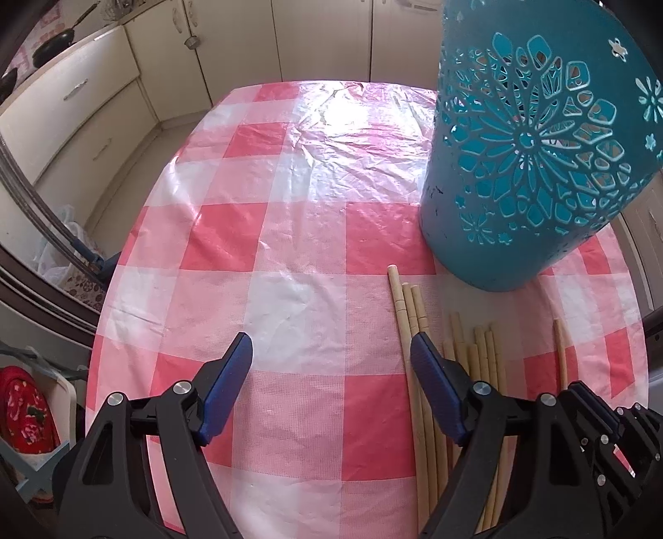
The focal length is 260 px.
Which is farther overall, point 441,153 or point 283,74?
point 283,74

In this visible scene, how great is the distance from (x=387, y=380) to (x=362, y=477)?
53 millimetres

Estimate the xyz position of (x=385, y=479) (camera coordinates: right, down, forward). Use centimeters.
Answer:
(2.7, 10.3, 9.1)

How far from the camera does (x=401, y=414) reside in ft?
0.356

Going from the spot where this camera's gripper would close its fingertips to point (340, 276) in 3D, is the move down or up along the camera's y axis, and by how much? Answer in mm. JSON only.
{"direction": "up", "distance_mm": 31}

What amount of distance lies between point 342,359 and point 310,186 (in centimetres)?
12.2

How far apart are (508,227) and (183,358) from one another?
0.179 metres

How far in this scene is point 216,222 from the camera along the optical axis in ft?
0.548

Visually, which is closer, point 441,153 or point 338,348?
point 441,153

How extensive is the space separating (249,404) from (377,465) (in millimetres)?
71

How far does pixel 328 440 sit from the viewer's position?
10.4 cm

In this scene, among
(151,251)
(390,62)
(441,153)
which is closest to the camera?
(441,153)

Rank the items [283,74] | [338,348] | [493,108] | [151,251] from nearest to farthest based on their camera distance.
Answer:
[493,108], [338,348], [151,251], [283,74]

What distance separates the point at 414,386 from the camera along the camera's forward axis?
0.376 feet

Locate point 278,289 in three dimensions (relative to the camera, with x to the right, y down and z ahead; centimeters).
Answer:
(-2.9, 1.1, 14.3)

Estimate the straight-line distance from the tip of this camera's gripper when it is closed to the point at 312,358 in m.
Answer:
0.015

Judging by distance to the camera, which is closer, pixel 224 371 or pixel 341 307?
pixel 224 371

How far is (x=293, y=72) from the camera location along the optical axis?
0.830m

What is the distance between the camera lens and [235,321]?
0.134 m

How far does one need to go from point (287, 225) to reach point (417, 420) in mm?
139

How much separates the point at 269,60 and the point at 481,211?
112.4cm

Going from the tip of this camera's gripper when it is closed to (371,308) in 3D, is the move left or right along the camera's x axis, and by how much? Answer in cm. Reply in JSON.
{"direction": "right", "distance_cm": 2.3}

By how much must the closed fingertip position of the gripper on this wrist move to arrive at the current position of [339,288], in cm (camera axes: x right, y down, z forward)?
(0.6, -2.4, 1.3)

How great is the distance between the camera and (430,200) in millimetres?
135

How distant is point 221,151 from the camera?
0.206m

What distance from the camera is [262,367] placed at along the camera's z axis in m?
0.122

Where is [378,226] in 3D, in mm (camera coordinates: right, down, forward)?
(31, -28, 163)
